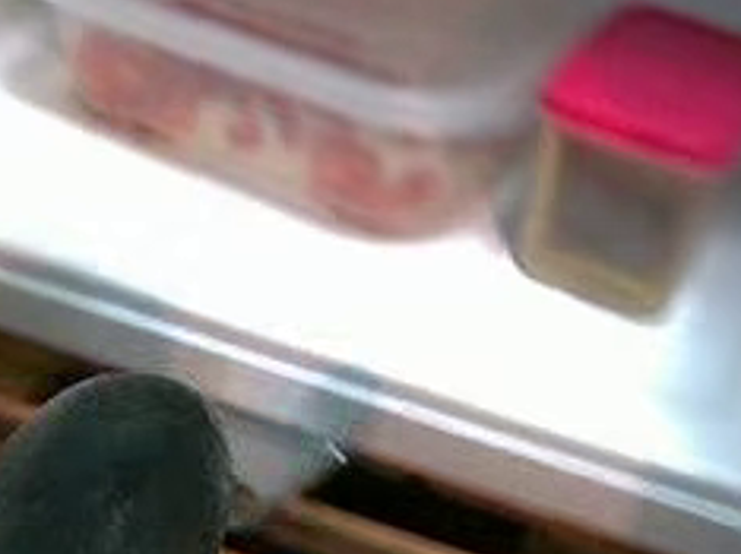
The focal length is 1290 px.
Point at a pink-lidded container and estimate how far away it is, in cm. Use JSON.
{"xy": [653, 106], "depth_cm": 38.4}
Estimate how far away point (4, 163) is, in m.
0.422
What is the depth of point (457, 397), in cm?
37.4
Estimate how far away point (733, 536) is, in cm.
36.4
